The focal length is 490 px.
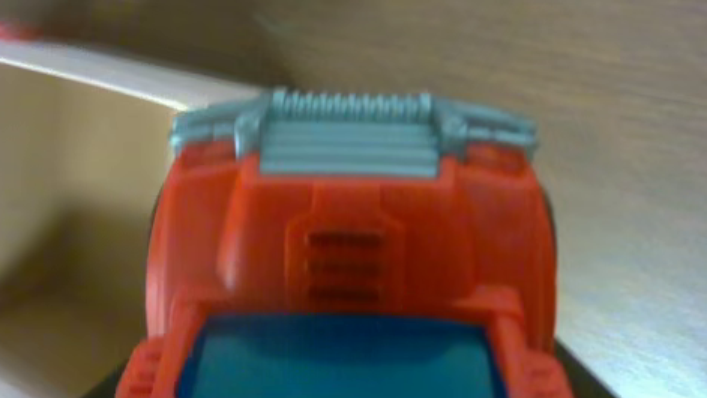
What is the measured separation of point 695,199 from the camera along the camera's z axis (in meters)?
0.218

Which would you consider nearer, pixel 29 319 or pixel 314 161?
pixel 314 161

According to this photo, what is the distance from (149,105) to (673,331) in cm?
31.4

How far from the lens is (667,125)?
0.708 feet

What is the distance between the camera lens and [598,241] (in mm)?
236

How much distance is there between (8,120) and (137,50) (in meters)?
0.090

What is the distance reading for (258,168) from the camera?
0.064m

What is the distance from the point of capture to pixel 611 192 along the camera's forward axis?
9.02 inches

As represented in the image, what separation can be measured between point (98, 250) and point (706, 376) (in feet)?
1.212

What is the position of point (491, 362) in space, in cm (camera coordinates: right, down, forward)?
(1.8, 2.1, 6.5)

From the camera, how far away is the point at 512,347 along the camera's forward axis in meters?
0.063

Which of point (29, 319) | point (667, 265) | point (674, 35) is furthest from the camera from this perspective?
point (29, 319)

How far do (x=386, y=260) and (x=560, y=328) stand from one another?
0.219m

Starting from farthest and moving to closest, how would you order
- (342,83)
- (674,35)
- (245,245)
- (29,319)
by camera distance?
1. (29,319)
2. (342,83)
3. (674,35)
4. (245,245)

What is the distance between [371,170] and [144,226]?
1.000 feet

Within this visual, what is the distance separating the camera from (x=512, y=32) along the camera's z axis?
0.229 metres

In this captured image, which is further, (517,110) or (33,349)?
(33,349)

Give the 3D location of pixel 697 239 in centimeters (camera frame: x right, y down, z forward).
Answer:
(15.0, 1.7, 22.2)

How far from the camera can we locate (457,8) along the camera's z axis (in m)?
0.235

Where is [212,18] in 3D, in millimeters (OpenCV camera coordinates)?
(-85, -108, 282)

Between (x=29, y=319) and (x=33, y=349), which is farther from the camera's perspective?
(x=29, y=319)

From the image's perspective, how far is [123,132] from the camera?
322 millimetres

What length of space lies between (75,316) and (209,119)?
0.323 meters
